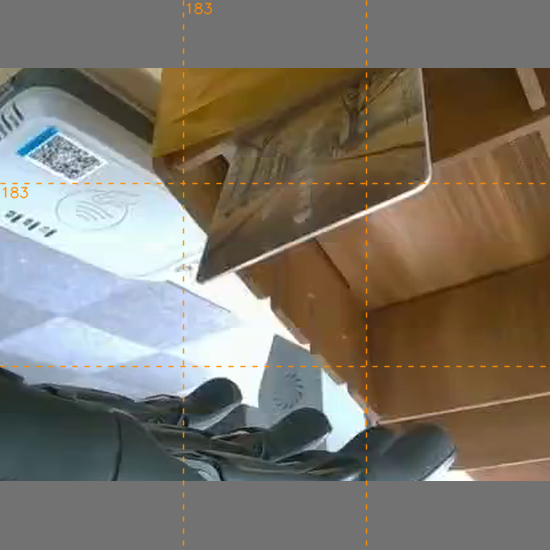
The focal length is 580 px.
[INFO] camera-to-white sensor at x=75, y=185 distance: 23.8 centimetres.
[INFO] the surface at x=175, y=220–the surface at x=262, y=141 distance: 12.6 centimetres.
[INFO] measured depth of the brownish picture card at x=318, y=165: 12.4 centimetres.
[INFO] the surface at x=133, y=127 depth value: 23.1 centimetres.
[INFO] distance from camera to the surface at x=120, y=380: 291.6 centimetres.
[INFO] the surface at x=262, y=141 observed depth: 14.9 centimetres.
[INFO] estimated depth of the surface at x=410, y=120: 11.3 centimetres.
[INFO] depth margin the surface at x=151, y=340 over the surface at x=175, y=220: 221.2 centimetres.
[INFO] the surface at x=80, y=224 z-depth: 26.2 centimetres.
